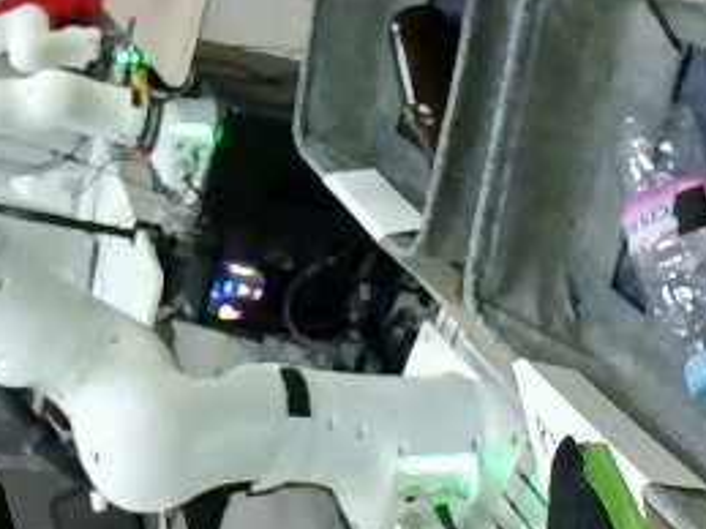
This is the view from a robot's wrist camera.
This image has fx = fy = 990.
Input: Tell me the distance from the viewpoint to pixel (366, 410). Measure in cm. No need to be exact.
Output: Roughly 93 centimeters.
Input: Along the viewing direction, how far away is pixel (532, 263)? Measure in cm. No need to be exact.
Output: Around 62 centimeters.
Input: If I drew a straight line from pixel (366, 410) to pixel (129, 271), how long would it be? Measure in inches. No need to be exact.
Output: 55 inches or so.
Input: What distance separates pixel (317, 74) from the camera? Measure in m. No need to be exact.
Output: Roughly 0.88 meters from the viewpoint.
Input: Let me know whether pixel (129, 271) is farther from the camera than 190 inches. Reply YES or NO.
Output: NO
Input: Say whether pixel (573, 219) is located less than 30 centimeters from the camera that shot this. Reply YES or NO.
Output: NO
